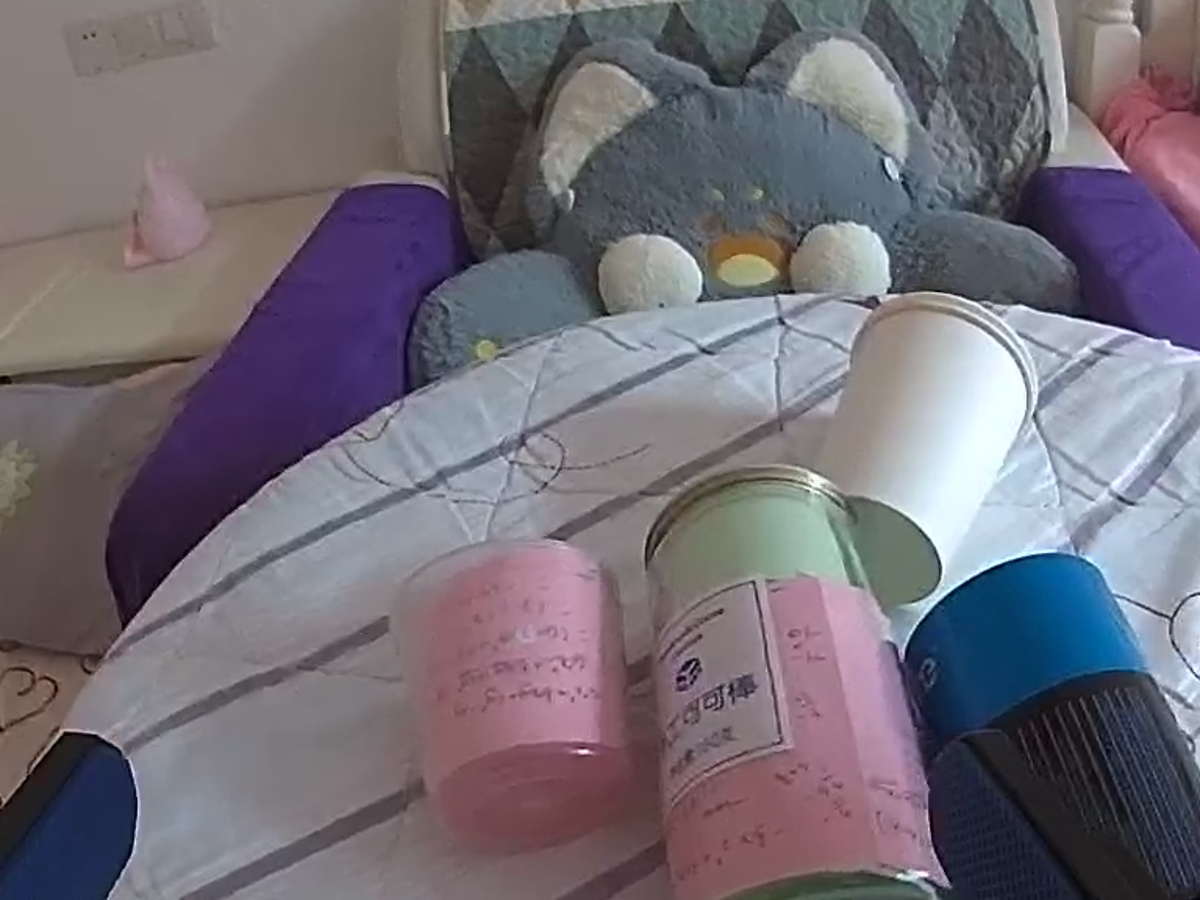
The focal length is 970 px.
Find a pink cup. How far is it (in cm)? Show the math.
Position in the image: (508, 636)
Endpoints: (490, 543), (553, 843)
Apparent size = √((553 - 490)² + (843 - 543)²) = 307 px
Actual size ≈ 8.5 cm
Distance from the camera = focal length × actual size / apparent size = 970 × 8.5 / 307 = 26.9 cm
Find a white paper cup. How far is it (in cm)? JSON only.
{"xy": [941, 389], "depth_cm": 30.2}
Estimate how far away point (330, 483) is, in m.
0.404
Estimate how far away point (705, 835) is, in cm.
20.0
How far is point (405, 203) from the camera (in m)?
1.004
